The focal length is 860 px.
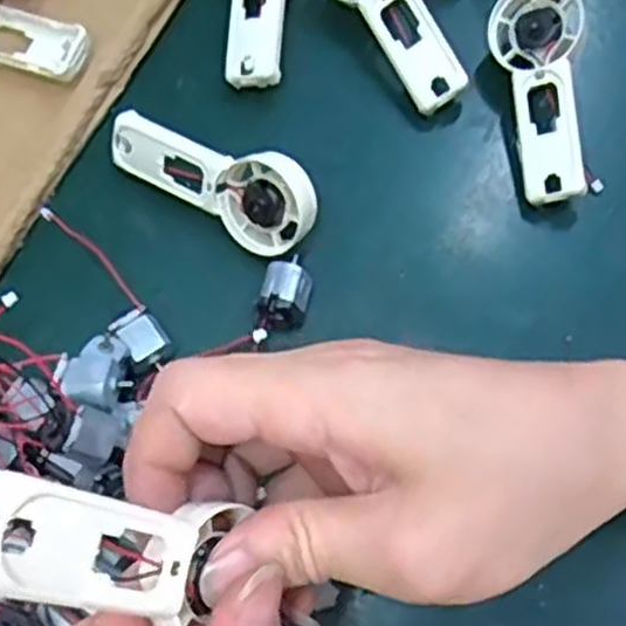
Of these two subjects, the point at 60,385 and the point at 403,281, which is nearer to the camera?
the point at 60,385

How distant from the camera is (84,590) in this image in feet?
0.603

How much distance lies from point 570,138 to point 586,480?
0.192 metres

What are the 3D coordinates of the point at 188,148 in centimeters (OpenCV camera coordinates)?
(-5.0, -6.7, 35.8)

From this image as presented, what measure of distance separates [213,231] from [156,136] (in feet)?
0.147

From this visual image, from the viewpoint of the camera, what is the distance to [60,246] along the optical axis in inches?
14.97

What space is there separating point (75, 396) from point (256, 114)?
150mm

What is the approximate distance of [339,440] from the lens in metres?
0.209

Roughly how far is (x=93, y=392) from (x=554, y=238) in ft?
0.652

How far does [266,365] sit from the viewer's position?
21.8 centimetres

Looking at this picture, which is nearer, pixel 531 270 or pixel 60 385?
pixel 60 385

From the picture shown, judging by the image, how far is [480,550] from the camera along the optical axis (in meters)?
0.202

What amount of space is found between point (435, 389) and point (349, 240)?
163 mm

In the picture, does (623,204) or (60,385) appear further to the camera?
(623,204)

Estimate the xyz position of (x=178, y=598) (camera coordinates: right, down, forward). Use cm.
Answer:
(-3.2, 6.9, 20.7)

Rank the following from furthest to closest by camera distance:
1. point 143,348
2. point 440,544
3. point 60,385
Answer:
1. point 143,348
2. point 60,385
3. point 440,544

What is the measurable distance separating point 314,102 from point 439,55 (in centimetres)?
5.7

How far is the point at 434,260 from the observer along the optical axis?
36.4 centimetres

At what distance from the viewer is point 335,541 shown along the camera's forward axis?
0.213 meters

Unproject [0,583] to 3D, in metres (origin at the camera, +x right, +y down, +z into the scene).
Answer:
(-0.061, 0.053, 0.169)

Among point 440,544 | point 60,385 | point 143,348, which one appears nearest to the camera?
point 440,544

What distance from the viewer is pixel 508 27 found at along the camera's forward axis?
375mm

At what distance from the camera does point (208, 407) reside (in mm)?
216
